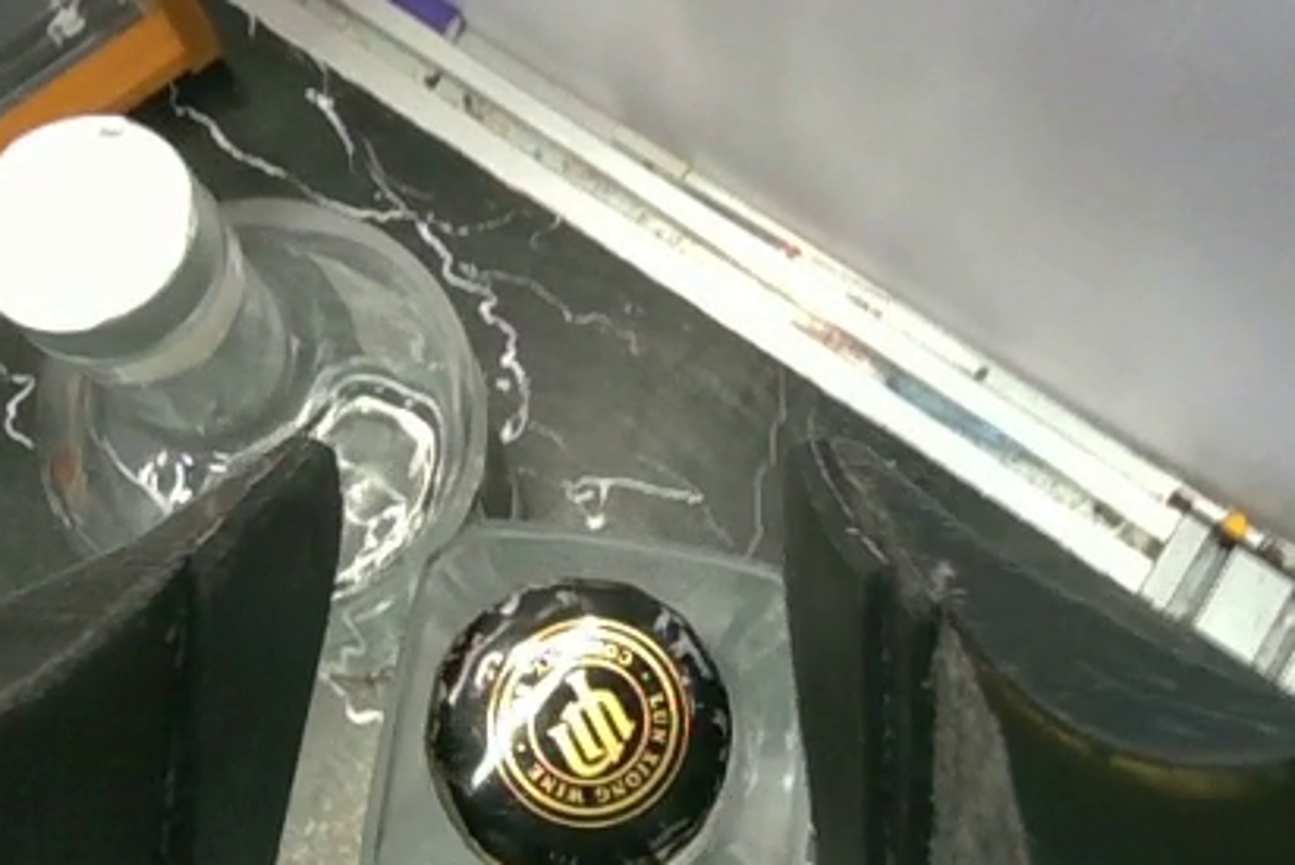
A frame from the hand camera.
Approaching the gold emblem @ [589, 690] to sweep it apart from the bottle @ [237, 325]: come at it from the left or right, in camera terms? left
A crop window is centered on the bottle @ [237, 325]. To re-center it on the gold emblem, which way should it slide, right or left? right
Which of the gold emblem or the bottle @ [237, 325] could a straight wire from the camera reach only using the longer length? the bottle
